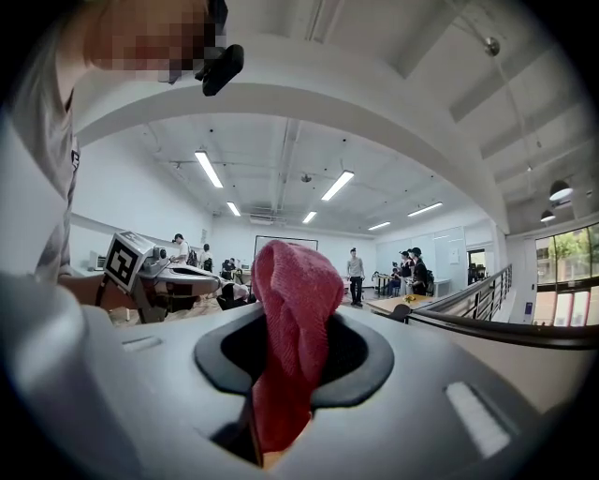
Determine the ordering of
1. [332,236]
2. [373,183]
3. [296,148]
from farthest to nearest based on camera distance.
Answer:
1. [332,236]
2. [373,183]
3. [296,148]

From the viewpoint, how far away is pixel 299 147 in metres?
2.78

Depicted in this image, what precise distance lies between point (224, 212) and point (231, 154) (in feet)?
11.59

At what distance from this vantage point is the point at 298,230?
6.08 meters

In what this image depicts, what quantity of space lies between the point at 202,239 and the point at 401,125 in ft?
21.25

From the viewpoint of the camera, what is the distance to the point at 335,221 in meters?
6.28

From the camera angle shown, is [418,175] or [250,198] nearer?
[418,175]

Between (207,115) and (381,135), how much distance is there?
2.67 m

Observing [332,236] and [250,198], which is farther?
[332,236]

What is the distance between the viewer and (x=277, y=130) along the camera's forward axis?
87.32 inches

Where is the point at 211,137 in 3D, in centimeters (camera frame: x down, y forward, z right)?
(-193.2, 219.7, -170.8)

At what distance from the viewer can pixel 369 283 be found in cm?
597.7

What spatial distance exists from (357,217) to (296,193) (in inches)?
133.33

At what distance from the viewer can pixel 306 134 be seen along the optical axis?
7.979ft

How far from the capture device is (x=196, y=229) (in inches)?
180.51

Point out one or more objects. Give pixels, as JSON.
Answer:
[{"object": "cloth", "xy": [291, 292]}]

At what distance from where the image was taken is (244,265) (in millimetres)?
5682

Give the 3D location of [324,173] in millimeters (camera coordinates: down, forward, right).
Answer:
(-1685, 3666, 708)
